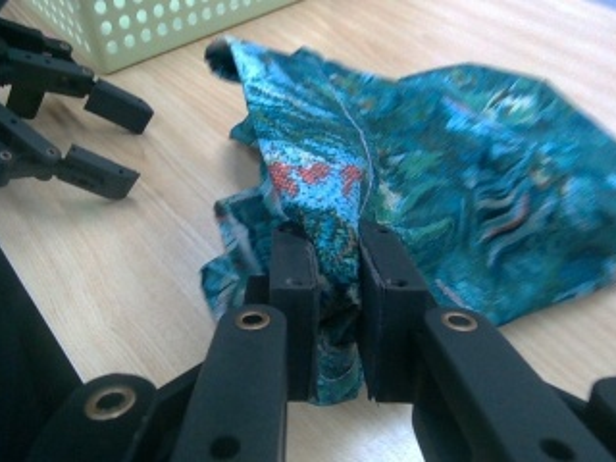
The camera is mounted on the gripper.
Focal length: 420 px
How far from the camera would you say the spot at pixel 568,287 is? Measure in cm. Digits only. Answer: 22.1
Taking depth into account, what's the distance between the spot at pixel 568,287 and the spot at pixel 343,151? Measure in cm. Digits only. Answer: 16.3
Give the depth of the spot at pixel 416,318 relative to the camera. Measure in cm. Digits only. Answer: 7.9
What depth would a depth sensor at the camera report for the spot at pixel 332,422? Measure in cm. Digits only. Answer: 18.4
